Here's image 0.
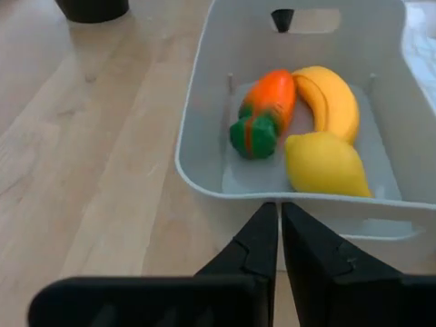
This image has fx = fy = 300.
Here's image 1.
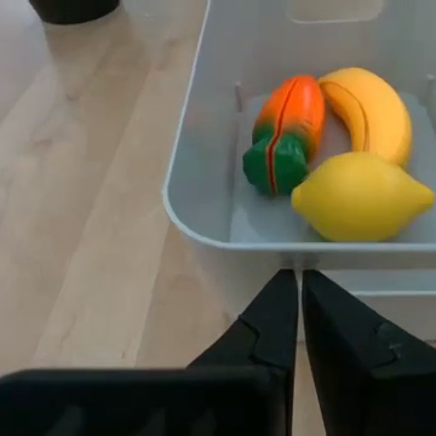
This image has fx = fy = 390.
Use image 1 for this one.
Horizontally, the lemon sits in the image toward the right.
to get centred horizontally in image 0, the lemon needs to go left.
